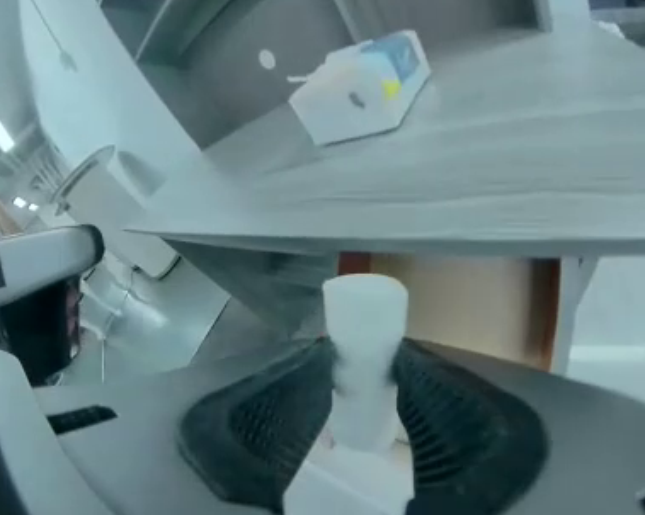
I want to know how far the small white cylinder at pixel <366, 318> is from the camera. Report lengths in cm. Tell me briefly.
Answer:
In camera coordinates, the small white cylinder at pixel <366, 318> has a depth of 10.5 centimetres.
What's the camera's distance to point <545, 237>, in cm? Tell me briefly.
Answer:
The depth of point <545, 237> is 7.0 centimetres.
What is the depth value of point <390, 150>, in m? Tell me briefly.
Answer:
Looking through the camera, point <390, 150> is about 0.155 metres away.
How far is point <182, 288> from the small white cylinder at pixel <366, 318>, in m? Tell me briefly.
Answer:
The straight-line distance between point <182, 288> and the small white cylinder at pixel <366, 318> is 1.312 metres.
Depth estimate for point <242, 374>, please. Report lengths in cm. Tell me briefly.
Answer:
The distance between the lens and point <242, 374> is 8.0 centimetres.
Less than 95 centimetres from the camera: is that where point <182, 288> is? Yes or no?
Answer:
no
